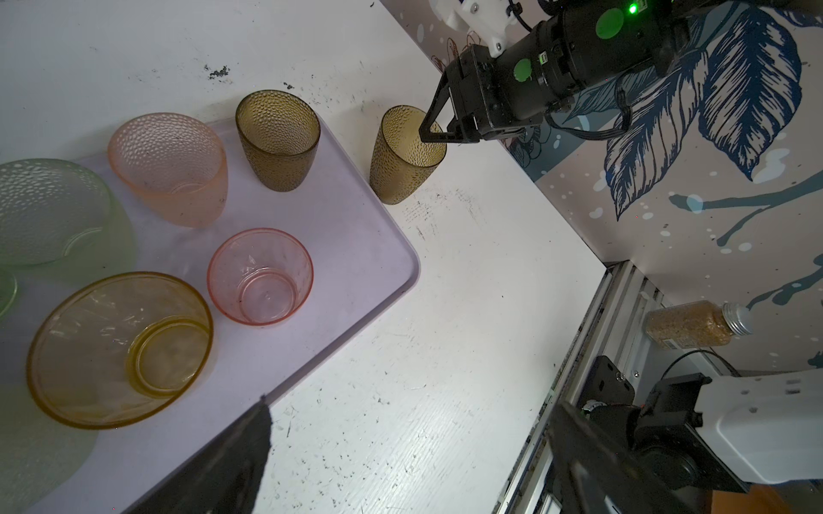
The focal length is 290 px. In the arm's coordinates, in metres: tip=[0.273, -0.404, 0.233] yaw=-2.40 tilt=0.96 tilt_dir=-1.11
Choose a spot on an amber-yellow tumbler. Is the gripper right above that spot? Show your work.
Amber-yellow tumbler: pixel (120, 349)
Going straight down, the gripper lands at: (321, 405)
Offset right in the image ~ -0.157 m
Offset up in the image ~ 0.038 m
Image right, in the arm's axes = (cos(yaw), sin(yaw)) = (cos(-2.40), sin(-2.40)) = (-0.737, -0.675)
Image up, in the arm's axes = (-sin(yaw), cos(yaw)) = (0.675, -0.737)
Move = offset right * image right + offset up * image up = -0.157 * (-0.737, -0.675) + 0.038 * (0.675, -0.737) = (0.141, 0.078) m
New position = tip + move = (0.273, -0.404) + (0.141, 0.078) = (0.414, -0.326) m
Length of the move = sqrt(0.141**2 + 0.078**2) = 0.161 m
Lined up (within 0.02 m)? 0.161 >= 0.02, so no
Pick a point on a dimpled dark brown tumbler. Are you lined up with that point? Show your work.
Dimpled dark brown tumbler: pixel (277, 138)
Going straight down, the gripper lands at: (321, 405)
Offset right in the image ~ -0.083 m
Offset up in the image ~ 0.256 m
Image right, in the arm's axes = (cos(yaw), sin(yaw)) = (cos(-2.40), sin(-2.40)) = (-0.737, -0.675)
Image up, in the arm's axes = (-sin(yaw), cos(yaw)) = (0.675, -0.737)
Move = offset right * image right + offset up * image up = -0.083 * (-0.737, -0.675) + 0.256 * (0.675, -0.737) = (0.234, -0.133) m
New position = tip + move = (0.273, -0.404) + (0.234, -0.133) = (0.507, -0.537) m
Length of the move = sqrt(0.234**2 + (-0.133)**2) = 0.269 m
Lined up (within 0.02 m)? 0.269 >= 0.02, so no
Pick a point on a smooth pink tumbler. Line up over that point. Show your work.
Smooth pink tumbler: pixel (260, 275)
Going straight down, the gripper lands at: (321, 405)
Offset right in the image ~ -0.073 m
Offset up in the image ~ 0.109 m
Image right, in the arm's axes = (cos(yaw), sin(yaw)) = (cos(-2.40), sin(-2.40)) = (-0.737, -0.675)
Image up, in the arm's axes = (-sin(yaw), cos(yaw)) = (0.675, -0.737)
Move = offset right * image right + offset up * image up = -0.073 * (-0.737, -0.675) + 0.109 * (0.675, -0.737) = (0.127, -0.031) m
New position = tip + move = (0.273, -0.404) + (0.127, -0.031) = (0.400, -0.435) m
Length of the move = sqrt(0.127**2 + (-0.031)**2) = 0.131 m
Lined up already (within 0.02 m)? 0.131 >= 0.02, so no
